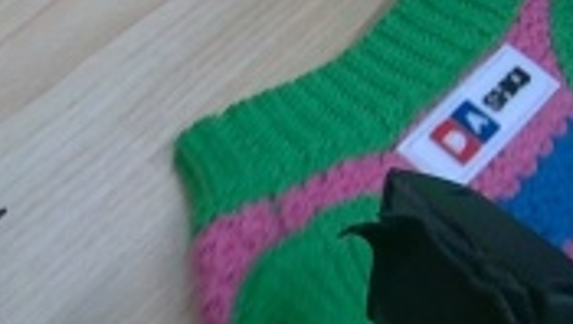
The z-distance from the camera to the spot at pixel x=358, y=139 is 149 mm.
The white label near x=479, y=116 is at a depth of 160 mm.
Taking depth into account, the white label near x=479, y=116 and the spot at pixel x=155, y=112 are 67 mm apart.
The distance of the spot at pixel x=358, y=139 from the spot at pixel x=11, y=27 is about 77 mm.
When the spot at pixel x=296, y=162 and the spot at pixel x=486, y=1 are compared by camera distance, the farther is the spot at pixel x=486, y=1.
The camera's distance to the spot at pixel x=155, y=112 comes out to 146 mm.
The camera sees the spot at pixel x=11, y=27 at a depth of 149 mm.
